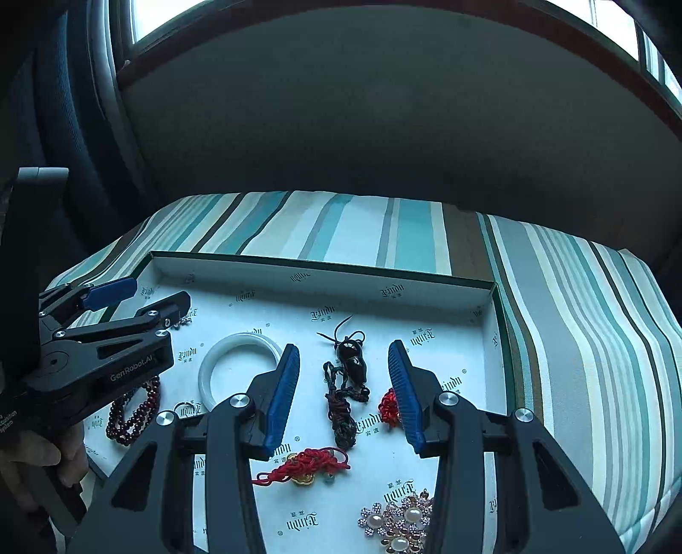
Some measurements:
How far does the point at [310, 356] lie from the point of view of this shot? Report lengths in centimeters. About 17.9 cm
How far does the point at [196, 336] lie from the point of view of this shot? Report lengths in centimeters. About 19.2 cm
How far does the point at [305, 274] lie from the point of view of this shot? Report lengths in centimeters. About 20.0 cm
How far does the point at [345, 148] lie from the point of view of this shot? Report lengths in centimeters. About 50.9 cm
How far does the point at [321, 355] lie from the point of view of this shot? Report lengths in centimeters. About 17.9 cm
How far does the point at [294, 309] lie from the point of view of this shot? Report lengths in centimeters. About 20.7 cm
